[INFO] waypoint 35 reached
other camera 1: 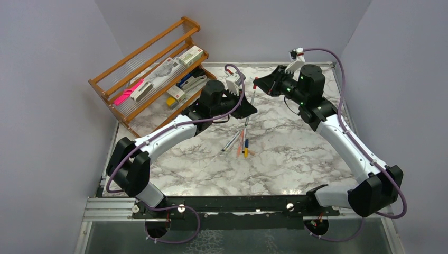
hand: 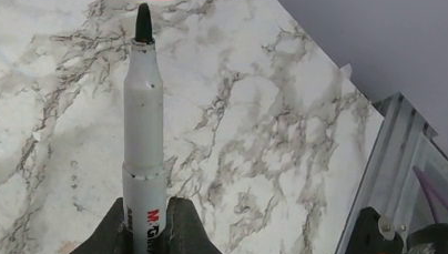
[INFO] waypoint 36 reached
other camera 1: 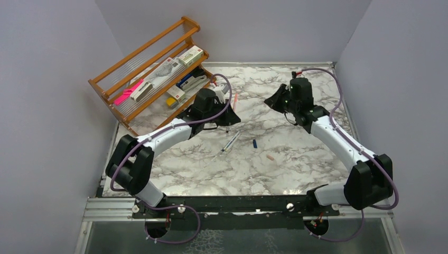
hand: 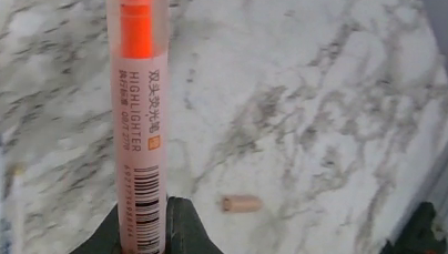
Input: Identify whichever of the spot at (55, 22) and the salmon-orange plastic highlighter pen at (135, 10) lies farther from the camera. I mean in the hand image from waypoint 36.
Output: the spot at (55, 22)
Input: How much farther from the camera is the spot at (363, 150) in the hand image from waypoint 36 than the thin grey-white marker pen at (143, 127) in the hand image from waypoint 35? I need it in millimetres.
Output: 399 millimetres
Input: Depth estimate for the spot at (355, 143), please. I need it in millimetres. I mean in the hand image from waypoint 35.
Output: about 629 millimetres
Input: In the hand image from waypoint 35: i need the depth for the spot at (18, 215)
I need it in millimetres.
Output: about 340 millimetres
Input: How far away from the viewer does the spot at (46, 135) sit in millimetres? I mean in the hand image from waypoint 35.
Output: about 377 millimetres
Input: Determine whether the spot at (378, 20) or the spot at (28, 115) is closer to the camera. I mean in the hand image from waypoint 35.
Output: the spot at (28, 115)
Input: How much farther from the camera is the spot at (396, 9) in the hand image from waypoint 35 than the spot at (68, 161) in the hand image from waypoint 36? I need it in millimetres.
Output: 365 millimetres
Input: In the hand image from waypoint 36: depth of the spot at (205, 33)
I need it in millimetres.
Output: about 364 millimetres
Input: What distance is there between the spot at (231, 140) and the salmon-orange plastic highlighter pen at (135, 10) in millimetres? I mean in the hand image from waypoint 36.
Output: about 299 millimetres
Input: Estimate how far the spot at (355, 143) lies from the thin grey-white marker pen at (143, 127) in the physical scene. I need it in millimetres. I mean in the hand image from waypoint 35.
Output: about 562 millimetres
